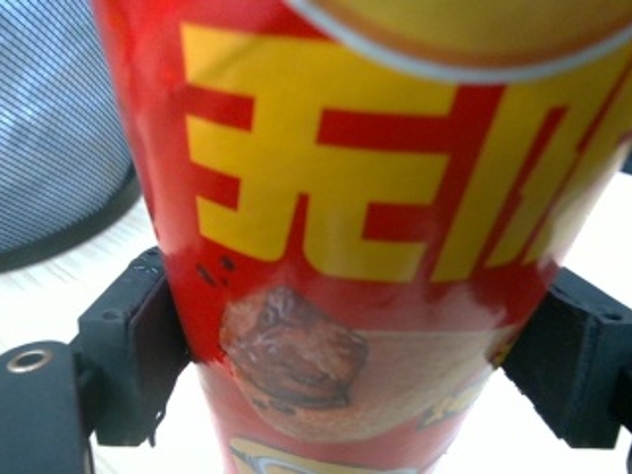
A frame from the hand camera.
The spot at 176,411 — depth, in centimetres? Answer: Approximately 18.7 cm.
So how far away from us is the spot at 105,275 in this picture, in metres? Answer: About 0.247 m from the camera.
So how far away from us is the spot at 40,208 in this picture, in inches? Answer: It's about 9.5 in away.
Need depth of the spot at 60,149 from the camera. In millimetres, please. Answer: About 237 mm from the camera.
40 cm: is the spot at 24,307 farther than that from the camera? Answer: No.
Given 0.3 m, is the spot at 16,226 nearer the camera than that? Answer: Yes.
